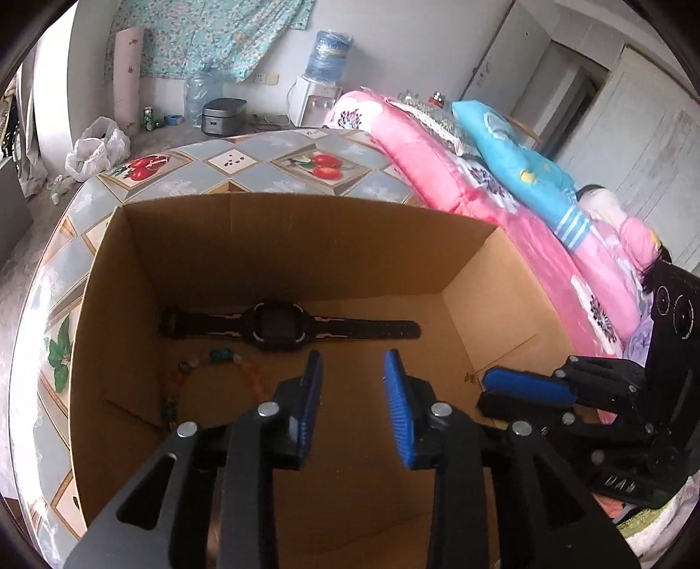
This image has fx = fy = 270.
Report the depth value at the spot at (486, 93). (Unit: millimetres)
Roughly 1697 mm
Pick the farther one: the spot at (213, 88) or the spot at (336, 372).
The spot at (213, 88)
Is the spot at (553, 357) more than 300 mm from where the picture was taken? Return a boolean.
False
What's the camera's distance to the spot at (319, 66) (millimetres)?
Roughly 1234 mm
The spot at (449, 82) to the spot at (486, 93), how far (millimetres)?
Roughly 429 mm
Say how far the spot at (336, 372) is from the spot at (319, 66). (Unit: millimetres)
Roughly 1828 mm
Which of the spot at (518, 284) or the spot at (449, 82) is the shorter distance from the camera?
The spot at (518, 284)
